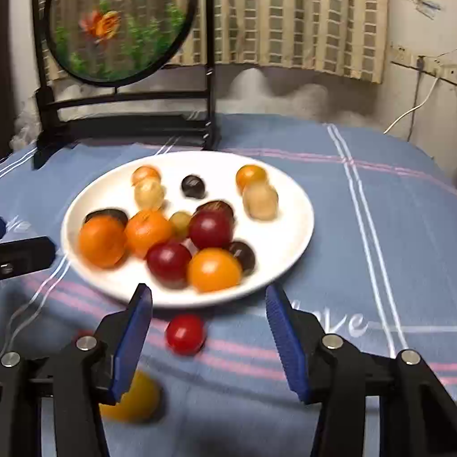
The red fruit and the white plate: which of them is farther from the lens?
white plate

Quick check: width of the red fruit? (in cm) Leave out the unit.
2.8

Roughly how far is the red fruit at (185, 334) from the white plate at (298, 240) in the actual scene? (in cm) Leave out the unit.
12.7

